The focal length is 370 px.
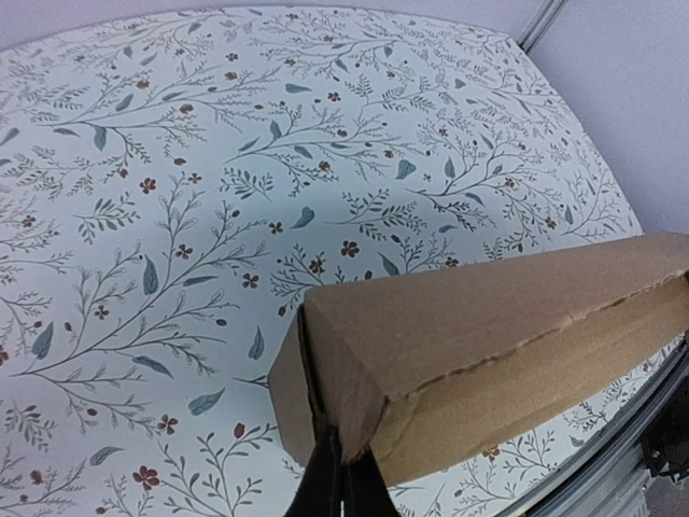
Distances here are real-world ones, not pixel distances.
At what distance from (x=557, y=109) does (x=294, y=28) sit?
18.95 inches

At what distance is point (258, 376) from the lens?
265 mm

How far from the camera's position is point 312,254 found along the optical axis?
319 mm

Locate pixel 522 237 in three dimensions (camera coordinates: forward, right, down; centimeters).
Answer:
(39.5, 21.3, -1.8)

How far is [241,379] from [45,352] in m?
0.168

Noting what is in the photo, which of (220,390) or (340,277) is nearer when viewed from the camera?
(220,390)

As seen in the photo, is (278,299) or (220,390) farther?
(278,299)

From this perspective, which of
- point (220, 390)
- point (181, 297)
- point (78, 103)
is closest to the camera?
point (220, 390)

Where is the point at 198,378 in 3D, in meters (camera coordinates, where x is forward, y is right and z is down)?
(0.252, -0.107, 0.095)

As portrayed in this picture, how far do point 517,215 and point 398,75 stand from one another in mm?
247

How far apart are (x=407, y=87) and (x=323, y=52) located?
0.124 metres

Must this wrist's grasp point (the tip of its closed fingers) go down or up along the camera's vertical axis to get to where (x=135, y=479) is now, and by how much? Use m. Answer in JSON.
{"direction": "down", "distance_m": 0.114}

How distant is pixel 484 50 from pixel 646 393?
24.86 inches

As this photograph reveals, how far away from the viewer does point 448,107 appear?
462mm

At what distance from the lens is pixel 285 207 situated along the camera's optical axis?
0.333 m

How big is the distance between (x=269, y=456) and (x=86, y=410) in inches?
5.75

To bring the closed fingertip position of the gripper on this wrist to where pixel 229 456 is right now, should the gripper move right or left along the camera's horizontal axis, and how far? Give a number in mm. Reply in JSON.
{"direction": "left", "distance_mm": 82}

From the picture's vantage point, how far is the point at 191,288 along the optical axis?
28.0 cm

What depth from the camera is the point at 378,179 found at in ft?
1.225

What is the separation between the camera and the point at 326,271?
0.315 meters

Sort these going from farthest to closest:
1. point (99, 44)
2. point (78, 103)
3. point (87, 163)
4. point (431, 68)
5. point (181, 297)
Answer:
point (431, 68) → point (99, 44) → point (78, 103) → point (87, 163) → point (181, 297)

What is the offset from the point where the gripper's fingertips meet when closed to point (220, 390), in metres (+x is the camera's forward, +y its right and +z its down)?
(0.160, -0.091, 0.050)

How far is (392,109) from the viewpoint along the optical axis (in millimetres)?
429

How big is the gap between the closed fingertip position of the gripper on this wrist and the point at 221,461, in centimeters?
19.1

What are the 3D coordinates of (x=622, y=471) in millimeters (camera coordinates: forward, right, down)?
(297, 339, 262)

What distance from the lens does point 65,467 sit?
191 millimetres
